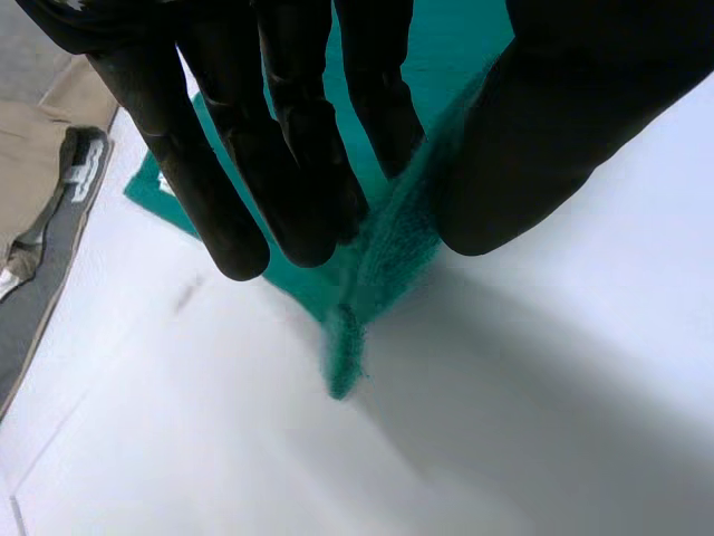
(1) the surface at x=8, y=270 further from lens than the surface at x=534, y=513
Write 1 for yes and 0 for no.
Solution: 1
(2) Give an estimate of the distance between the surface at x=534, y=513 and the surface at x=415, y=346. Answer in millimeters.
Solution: About 85 mm.
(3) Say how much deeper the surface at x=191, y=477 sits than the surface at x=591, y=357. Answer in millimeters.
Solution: Looks like 67 mm.
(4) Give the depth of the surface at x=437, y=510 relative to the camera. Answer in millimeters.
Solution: Maybe 191 mm.
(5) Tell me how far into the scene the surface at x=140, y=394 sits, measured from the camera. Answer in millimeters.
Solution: 280 mm or so.
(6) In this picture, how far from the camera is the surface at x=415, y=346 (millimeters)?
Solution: The camera is 215 mm from the surface at x=415, y=346.
